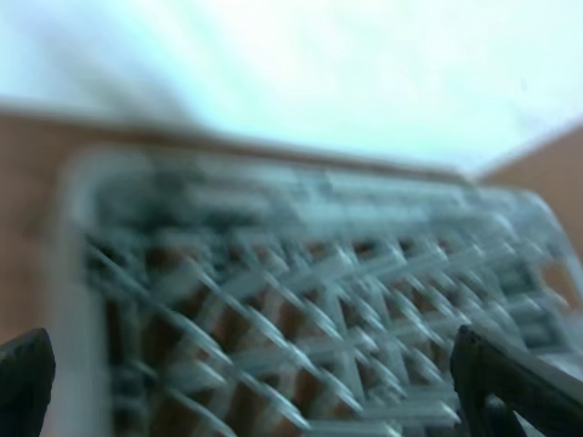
**Give me the range from the camera to the surface at (103, 321).
A. 243 millimetres B. 113 millimetres C. 166 millimetres D. 78 millimetres**
A. 243 millimetres

**the surface at (298, 95) further from lens than the surface at (490, 134)
A. No B. Yes**
A. No

**depth of the surface at (16, 130)
A. 270 millimetres B. 574 millimetres**
A. 270 millimetres

**Camera distance of the surface at (232, 58)?
A. 69 millimetres B. 268 millimetres C. 530 millimetres D. 136 millimetres**
B. 268 millimetres

**Let me know the depth of the surface at (187, 369).
A. 263 millimetres B. 496 millimetres**
A. 263 millimetres

